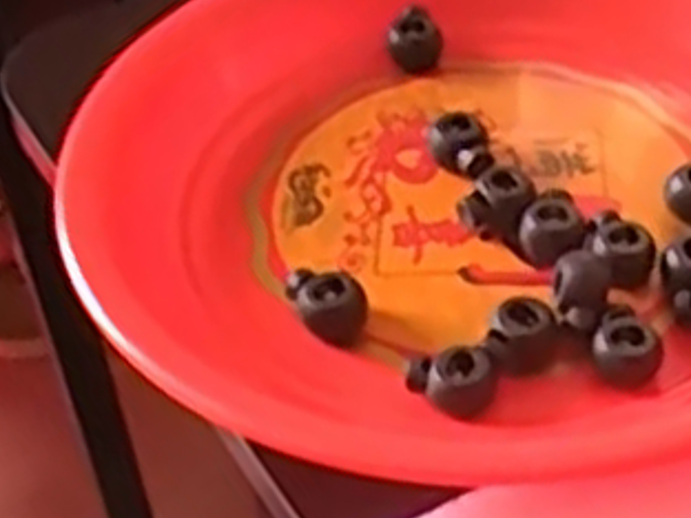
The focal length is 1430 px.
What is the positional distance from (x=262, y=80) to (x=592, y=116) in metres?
0.102

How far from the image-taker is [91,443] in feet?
3.817

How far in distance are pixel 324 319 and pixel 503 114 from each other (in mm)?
111

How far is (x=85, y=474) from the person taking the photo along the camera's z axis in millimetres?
1219

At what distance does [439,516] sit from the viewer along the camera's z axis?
32.7cm

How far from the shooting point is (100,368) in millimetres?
1132

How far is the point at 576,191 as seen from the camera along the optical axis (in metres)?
0.413

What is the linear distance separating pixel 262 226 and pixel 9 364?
1.047 m

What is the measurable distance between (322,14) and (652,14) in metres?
0.106

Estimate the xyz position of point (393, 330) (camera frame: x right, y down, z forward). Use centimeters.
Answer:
(1.3, 1.9, 38.0)

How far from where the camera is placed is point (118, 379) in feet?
3.645

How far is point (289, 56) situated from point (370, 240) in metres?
0.081

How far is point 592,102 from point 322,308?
0.415 ft

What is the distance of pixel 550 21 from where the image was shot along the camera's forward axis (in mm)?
468

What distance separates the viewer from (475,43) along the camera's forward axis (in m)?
0.469

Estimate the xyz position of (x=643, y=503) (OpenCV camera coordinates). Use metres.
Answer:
(0.070, 0.058, 0.333)

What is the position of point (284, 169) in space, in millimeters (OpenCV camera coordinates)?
(-17, -26, 427)

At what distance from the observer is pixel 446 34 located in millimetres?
467
